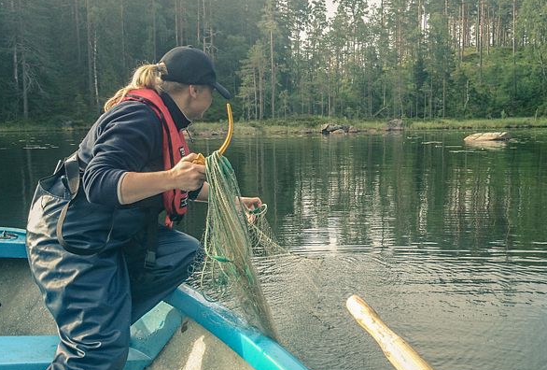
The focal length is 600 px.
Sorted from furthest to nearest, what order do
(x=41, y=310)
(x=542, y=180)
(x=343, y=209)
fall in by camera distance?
1. (x=542, y=180)
2. (x=343, y=209)
3. (x=41, y=310)

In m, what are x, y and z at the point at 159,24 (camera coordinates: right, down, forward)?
(-12.53, -17.54, 66.11)

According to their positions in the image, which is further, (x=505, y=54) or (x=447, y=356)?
(x=505, y=54)

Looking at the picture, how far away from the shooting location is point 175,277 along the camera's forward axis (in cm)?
311

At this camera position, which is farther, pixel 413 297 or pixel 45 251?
pixel 413 297

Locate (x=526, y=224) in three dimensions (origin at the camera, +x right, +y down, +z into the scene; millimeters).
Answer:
(4420, 692, 10333)

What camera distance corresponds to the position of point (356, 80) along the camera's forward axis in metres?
71.1

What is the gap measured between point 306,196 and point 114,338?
11649 mm

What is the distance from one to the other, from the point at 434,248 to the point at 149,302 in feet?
21.7

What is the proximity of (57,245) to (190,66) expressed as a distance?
1015 mm

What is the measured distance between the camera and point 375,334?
2.74 meters

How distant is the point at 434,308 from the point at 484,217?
5.35m

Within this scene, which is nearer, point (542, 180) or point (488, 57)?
point (542, 180)

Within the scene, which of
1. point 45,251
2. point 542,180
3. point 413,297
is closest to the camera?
point 45,251

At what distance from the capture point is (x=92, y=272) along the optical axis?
8.42 feet

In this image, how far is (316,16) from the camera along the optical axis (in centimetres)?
7704

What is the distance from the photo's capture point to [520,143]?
32319 mm

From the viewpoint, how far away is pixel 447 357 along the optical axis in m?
5.11

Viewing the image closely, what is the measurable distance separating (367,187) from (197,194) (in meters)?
12.4

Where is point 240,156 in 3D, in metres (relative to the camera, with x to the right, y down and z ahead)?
(-1.42, -1.22, 25.73)

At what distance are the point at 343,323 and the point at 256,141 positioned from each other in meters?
33.8

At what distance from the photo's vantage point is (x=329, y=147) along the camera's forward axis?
32697 millimetres

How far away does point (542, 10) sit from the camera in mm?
67727
